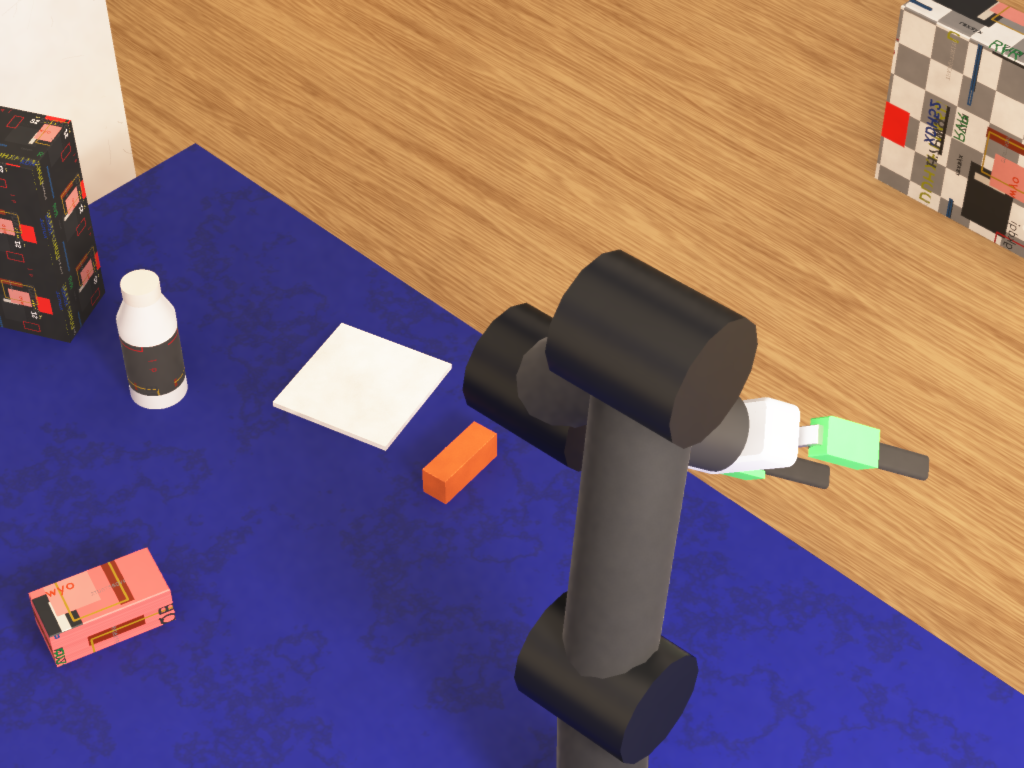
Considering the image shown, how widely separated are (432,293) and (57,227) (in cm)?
121.4

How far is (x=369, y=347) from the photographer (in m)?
1.69

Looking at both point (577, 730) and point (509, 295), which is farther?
point (509, 295)

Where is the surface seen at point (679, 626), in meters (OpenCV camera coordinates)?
(0.122, 0.177, 1.480)

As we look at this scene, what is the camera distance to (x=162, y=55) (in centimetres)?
321.9

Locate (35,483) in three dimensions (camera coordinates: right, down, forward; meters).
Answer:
(-0.372, 0.078, 1.585)

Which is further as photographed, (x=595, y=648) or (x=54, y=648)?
(x=54, y=648)

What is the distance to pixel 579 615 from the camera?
1.16m

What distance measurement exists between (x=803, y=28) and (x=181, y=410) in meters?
1.88

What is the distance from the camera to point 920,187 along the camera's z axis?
2927mm

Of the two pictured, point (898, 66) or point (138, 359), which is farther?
point (898, 66)

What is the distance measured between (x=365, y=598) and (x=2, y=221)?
1.415ft

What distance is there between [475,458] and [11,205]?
1.373 feet

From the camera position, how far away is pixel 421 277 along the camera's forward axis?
2.84 metres

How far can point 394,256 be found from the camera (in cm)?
287.2

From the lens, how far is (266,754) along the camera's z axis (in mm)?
1403

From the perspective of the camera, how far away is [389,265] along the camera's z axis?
285.8 centimetres
